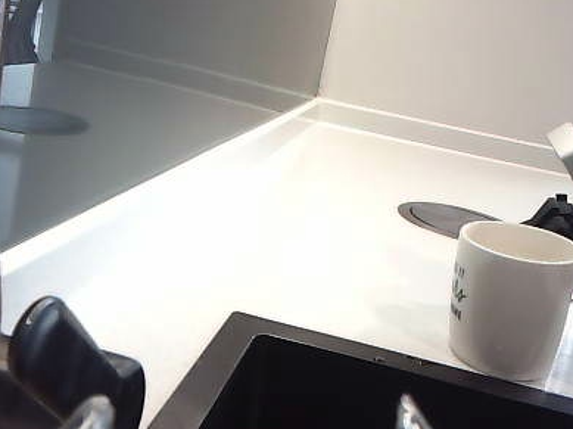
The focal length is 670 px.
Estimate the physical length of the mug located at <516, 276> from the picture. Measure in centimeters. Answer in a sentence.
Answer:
The object referred to as the mug located at <516, 276> is roughly 12.2 cm long.
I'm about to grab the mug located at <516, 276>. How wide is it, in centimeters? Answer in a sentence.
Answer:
The width across the mug located at <516, 276> works out to 8.0 cm.
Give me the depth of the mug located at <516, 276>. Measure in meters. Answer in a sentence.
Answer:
Along the camera's viewing axis, the mug located at <516, 276> is 0.463 m out.
